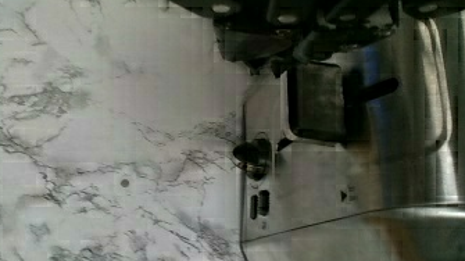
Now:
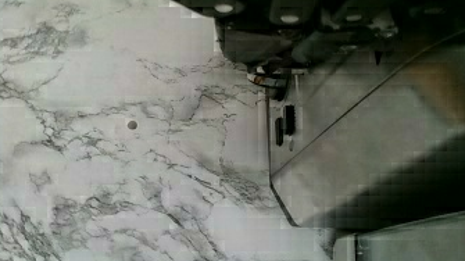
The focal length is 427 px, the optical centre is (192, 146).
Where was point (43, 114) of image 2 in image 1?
[46, 169]
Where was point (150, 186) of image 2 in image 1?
[137, 240]
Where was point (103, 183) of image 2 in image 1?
[96, 236]
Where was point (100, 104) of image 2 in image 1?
[97, 163]
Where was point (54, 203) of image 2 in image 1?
[52, 253]
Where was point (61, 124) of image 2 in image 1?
[61, 179]
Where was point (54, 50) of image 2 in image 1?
[58, 110]
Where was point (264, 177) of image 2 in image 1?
[233, 235]
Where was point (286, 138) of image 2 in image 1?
[260, 216]
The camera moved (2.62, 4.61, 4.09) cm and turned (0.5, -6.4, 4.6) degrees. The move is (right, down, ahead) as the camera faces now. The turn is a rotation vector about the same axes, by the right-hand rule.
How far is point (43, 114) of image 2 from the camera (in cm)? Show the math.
In image 1: (46, 169)
Lens distortion: small
With the camera's turn undone = (46, 169) rotated by (-0.5, 6.4, -4.6) degrees = (100, 181)
Disparity in y = 181 - 114 = 67 px
Pixels from centre = 181 - 146 = 35 px
Depth = (focal length * move down - pixels from centre * move ahead) / disparity = (427 * 4.61 - 35 * 4.09) / 67 = (1968.47 - 143.15) / 67 = 1825.32 / 67 = 27.2 cm
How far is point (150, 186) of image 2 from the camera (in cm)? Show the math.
In image 1: (137, 240)
Lens distortion: small
With the camera's turn undone = (137, 240) rotated by (-0.5, 6.4, -4.6) degrees = (193, 245)
Disparity in y = 245 - 186 = 59 px
Pixels from centre = 245 - 146 = 99 px
Depth = (focal length * move down - pixels from centre * move ahead) / disparity = (427 * 4.61 - 99 * 4.09) / 59 = (1968.47 - 404.91) / 59 = 1563.56 / 59 = 26.5 cm
